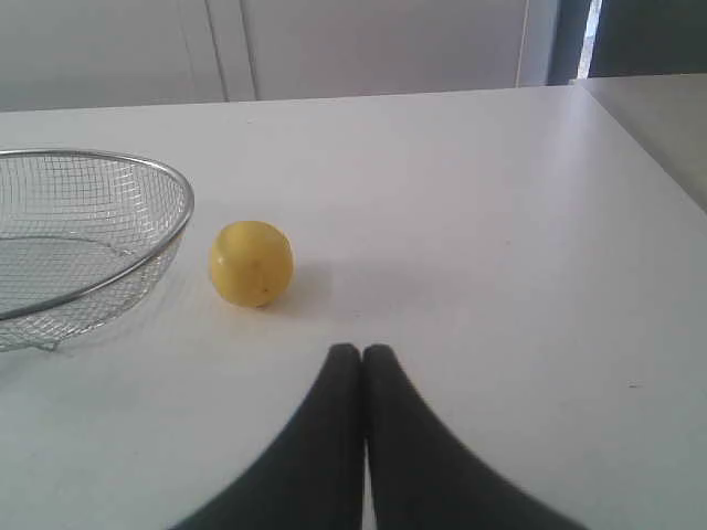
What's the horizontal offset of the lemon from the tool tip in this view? 6.2 centimetres left
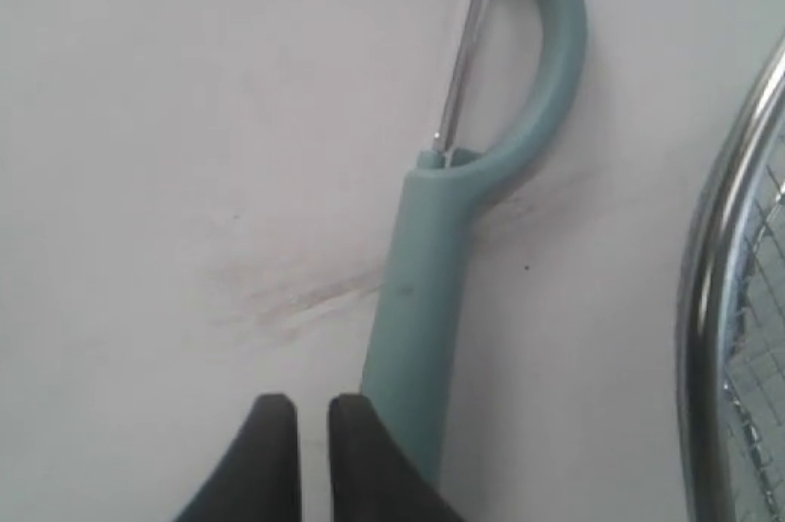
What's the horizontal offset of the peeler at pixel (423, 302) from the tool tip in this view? 2.7 centimetres right
